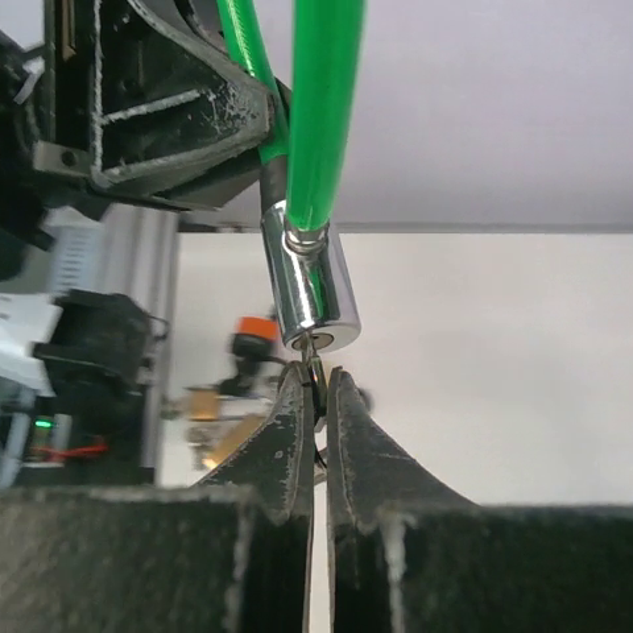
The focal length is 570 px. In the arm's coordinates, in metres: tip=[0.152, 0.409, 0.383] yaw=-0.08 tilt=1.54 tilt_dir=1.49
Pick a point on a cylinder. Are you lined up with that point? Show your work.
Cylinder: at (309, 277)
Where the gripper would land if lowered straight down: (290, 622)
Offset right in the image ≈ -0.005 m (as if seen from straight overhead; perspective puts the point's pixel right of the landing spot)
Offset up in the image ≈ 0.018 m
Image right, in the arm's axes = (cos(yaw), sin(yaw)) = (cos(-0.08), sin(-0.08)) = (0.997, -0.080)
Image up, in the arm's axes = (-sin(yaw), cos(yaw)) = (0.080, 0.997)
Move = offset right × image right + offset up × image up = -0.005 × (0.997, -0.080) + 0.018 × (0.080, 0.997) = (-0.004, 0.018) m
Target = tip + move = (0.152, 0.409) + (-0.004, 0.018) = (0.148, 0.427) m
Length of the move = √((-0.004)² + 0.018²) = 0.018 m
Lined up (within 0.02 m)? 0.018 < 0.02, so yes
